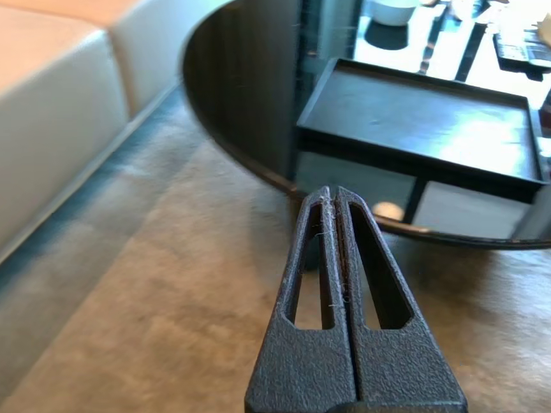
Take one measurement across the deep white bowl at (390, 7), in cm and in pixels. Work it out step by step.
Actual size ≈ 9.3 cm
Edge pixels: (372, 7), (416, 7)
Size in the image = 416 − 372 = 44 px
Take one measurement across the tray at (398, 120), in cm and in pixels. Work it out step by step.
Actual size ≈ 35.7 cm
Edge pixels: (308, 100), (538, 152)
Size in the image = √((538 − 308)² + (152 − 100)²) = 236 px
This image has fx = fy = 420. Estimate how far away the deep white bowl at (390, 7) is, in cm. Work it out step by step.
Depth = focal length × actual size ÷ size in the image = 420 × 9.3 ÷ 44 = 88.8 cm
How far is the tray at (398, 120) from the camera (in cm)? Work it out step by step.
Depth = focal length × actual size ÷ size in the image = 420 × 35.7 ÷ 236 = 63.5 cm
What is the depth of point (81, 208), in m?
1.095
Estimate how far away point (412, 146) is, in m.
0.607
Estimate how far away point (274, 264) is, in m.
0.986
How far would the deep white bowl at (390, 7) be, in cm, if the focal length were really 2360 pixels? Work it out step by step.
Depth = focal length × actual size ÷ size in the image = 2360 × 9.3 ÷ 44 = 498.8 cm
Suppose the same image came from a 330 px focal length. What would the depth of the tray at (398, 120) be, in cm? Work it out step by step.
Depth = focal length × actual size ÷ size in the image = 330 × 35.7 ÷ 236 = 49.9 cm
